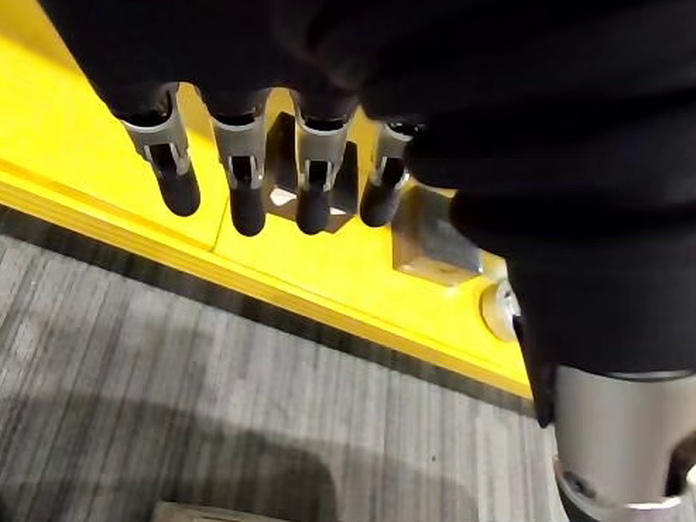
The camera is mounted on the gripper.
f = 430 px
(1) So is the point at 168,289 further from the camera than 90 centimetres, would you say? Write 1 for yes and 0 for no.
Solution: 0
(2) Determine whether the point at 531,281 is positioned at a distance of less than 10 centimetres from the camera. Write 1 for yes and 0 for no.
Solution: 1
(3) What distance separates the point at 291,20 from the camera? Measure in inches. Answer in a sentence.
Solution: The point at 291,20 is at a depth of 2.6 inches.
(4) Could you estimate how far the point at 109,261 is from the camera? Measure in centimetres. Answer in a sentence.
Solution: From the viewpoint of this photo, the point at 109,261 is 56.1 centimetres away.
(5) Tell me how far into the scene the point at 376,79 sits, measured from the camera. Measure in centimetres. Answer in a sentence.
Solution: From the viewpoint of this photo, the point at 376,79 is 6.4 centimetres away.
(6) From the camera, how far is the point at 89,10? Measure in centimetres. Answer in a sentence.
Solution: The estimated depth of the point at 89,10 from the camera is 6.9 centimetres.
